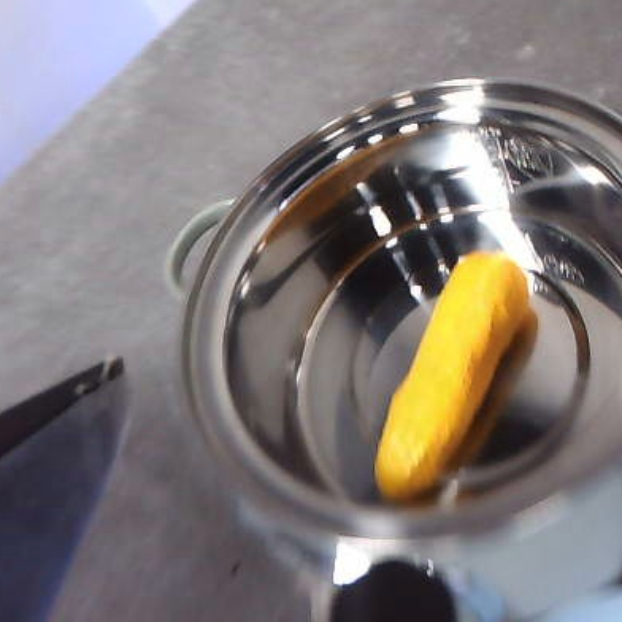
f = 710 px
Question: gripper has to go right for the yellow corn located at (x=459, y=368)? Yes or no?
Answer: Yes

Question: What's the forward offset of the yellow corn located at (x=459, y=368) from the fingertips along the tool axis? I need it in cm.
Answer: About 18.4 centimeters along the axis.

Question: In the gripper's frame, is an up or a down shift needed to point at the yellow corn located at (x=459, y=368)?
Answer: It's down in the gripper's frame.

